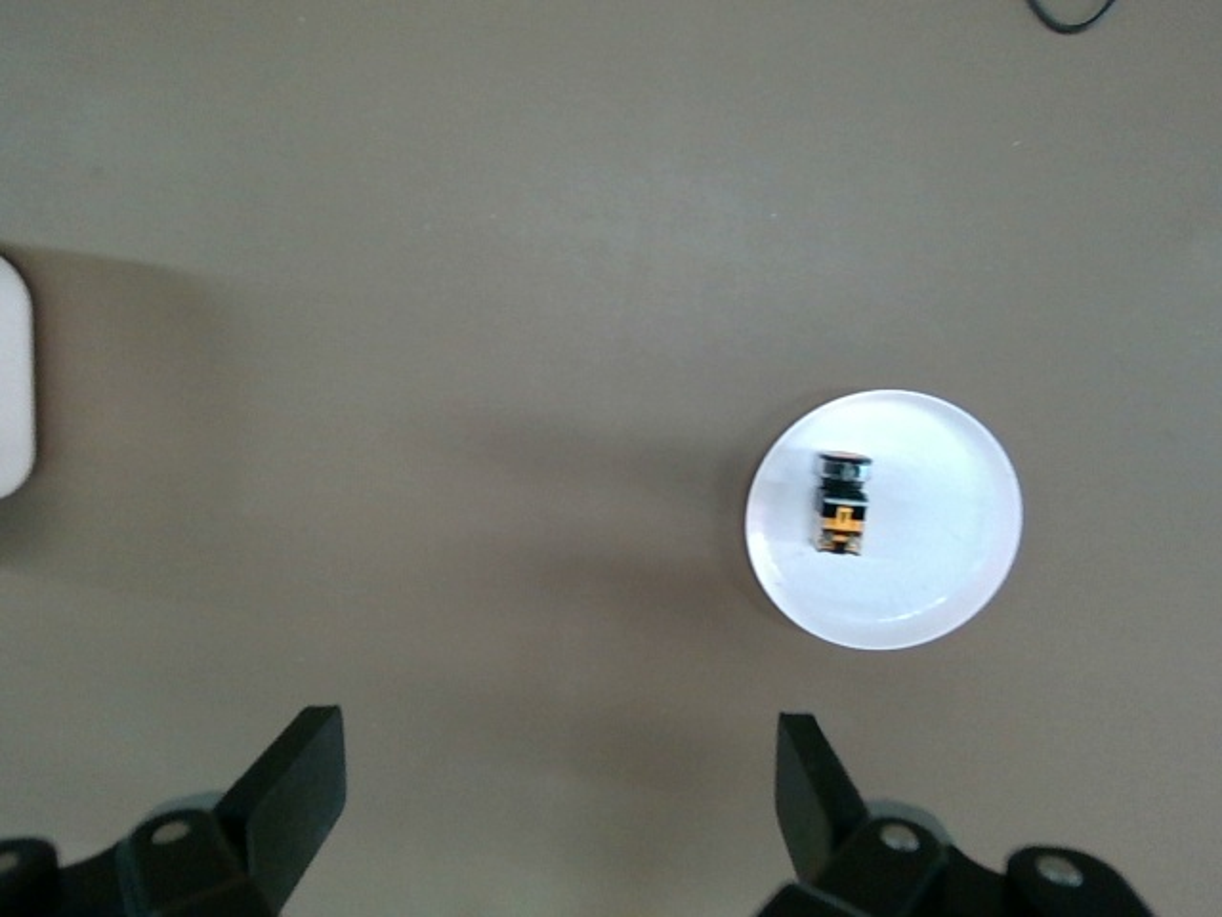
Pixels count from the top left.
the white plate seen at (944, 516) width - 7.3 in
